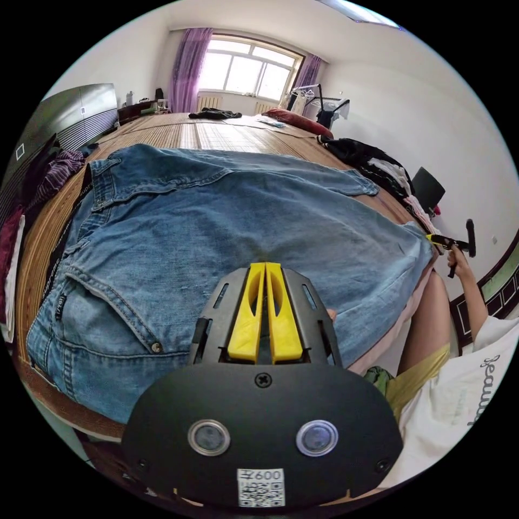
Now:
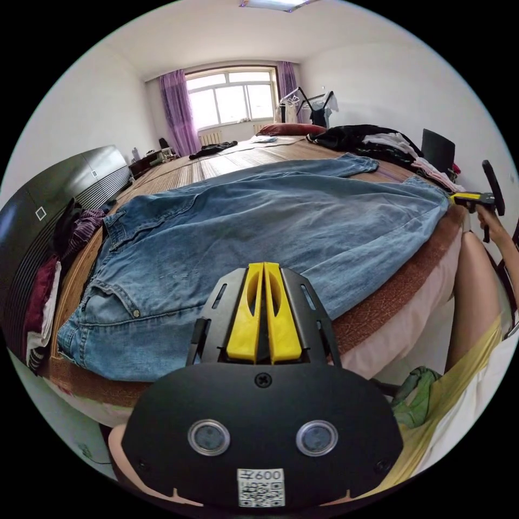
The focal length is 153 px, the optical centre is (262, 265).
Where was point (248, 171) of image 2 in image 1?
[273, 158]
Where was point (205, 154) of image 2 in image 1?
[208, 117]
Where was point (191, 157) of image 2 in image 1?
[191, 116]
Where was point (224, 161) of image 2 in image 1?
[233, 132]
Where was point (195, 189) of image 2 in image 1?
[215, 159]
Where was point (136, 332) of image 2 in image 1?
[178, 359]
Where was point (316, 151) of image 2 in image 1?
[323, 155]
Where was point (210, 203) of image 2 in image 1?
[241, 184]
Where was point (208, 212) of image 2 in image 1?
[240, 195]
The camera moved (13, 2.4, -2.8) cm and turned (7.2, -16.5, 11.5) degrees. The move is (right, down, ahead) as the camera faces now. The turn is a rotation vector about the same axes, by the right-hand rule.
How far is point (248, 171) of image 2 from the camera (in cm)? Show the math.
In image 1: (273, 158)
Lens distortion: too large to triangulate
Depth by eye ≈ 42.2 cm
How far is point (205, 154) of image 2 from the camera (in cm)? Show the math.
In image 1: (208, 117)
Lens distortion: too large to triangulate
Depth by eye ≈ 105.8 cm
